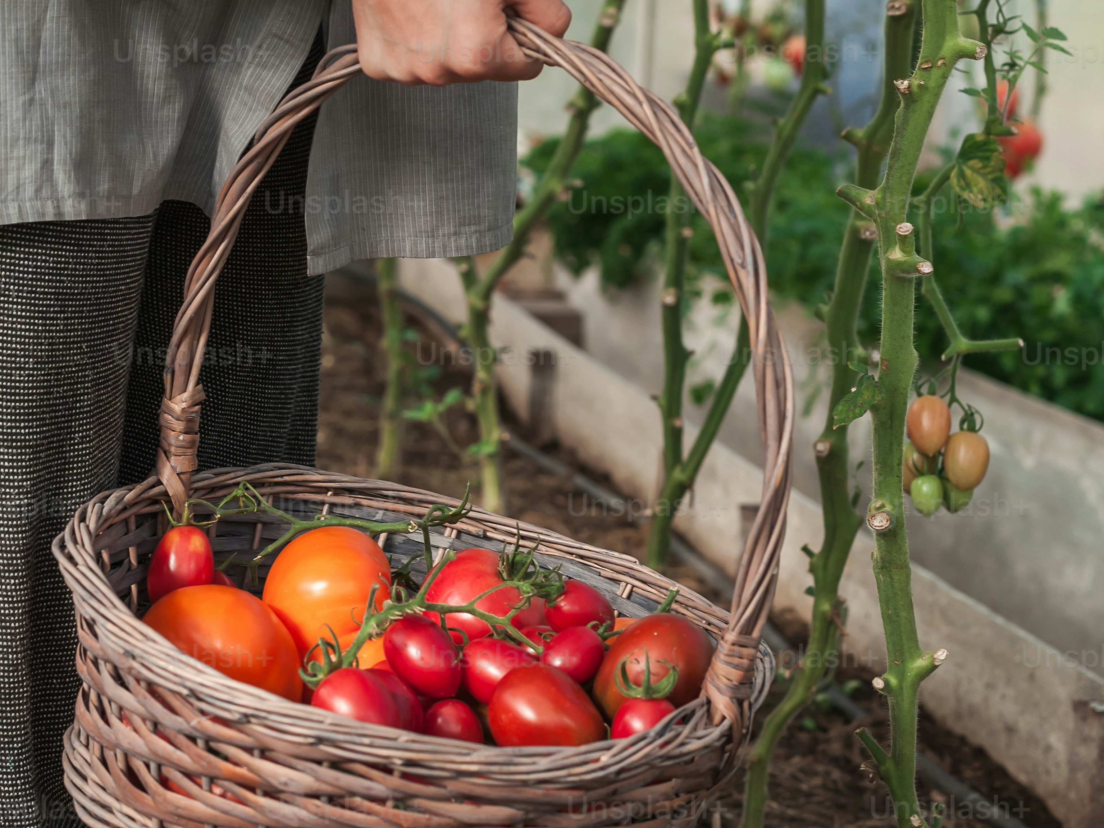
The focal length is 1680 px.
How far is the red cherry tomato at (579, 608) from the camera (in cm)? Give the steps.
Edges: (545, 611), (614, 611)
Physical span ≈ 4.5 cm
Span in pixels = 614 - 545 = 69 px
Depth = focal length × physical span / span in pixels = 1680 × 4.5 / 69 = 109.6 cm
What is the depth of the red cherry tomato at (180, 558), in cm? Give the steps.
Edges: (199, 527), (151, 602)
Physical span ≈ 5.6 cm
Span in pixels = √((199 - 151)² + (602 - 527)²) = 89 px
Depth = focal length × physical span / span in pixels = 1680 × 5.6 / 89 = 105.7 cm
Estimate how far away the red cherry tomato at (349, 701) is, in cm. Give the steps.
Edges: (311, 696), (400, 723)
Physical span ≈ 5.2 cm
Span in pixels = √((400 - 311)² + (723 - 696)²) = 93 px
Depth = focal length × physical span / span in pixels = 1680 × 5.2 / 93 = 93.9 cm
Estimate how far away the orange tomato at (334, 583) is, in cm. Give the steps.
Edges: (281, 620), (382, 549)
Physical span ≈ 7.9 cm
Span in pixels = √((382 - 281)² + (620 - 549)²) = 123 px
Depth = focal length × physical span / span in pixels = 1680 × 7.9 / 123 = 107.9 cm
